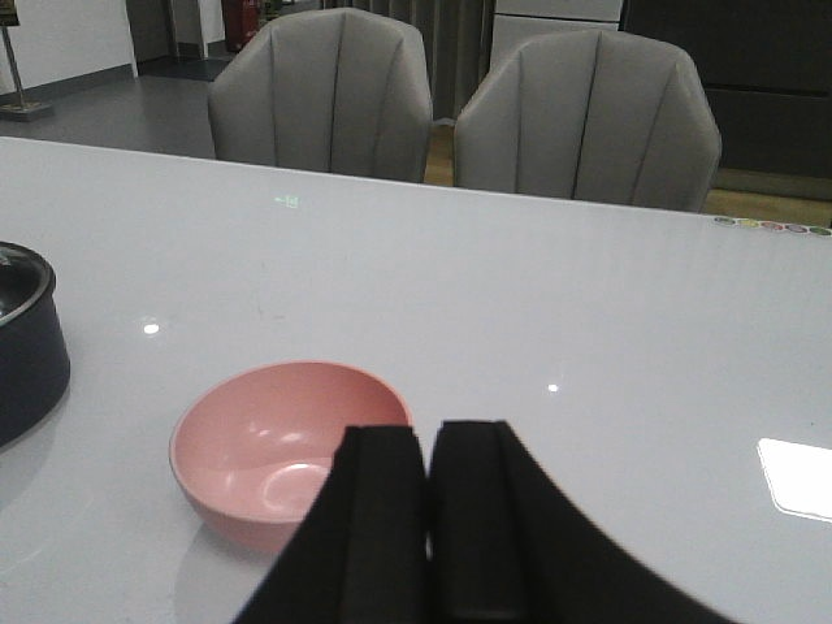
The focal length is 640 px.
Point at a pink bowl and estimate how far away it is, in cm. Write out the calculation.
Location: (280, 443)
Edge pixels: (199, 514), (350, 367)
Size in the image = sqrt((350 - 199)**2 + (514 - 367)**2) = 211 px
Actual size ~ 13.0 cm
Distance = focal length * actual size / size in the image = 640 * 13.0 / 211 = 39.4 cm
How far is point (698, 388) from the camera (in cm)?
51.1
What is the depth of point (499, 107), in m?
1.23
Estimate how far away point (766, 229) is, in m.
0.79
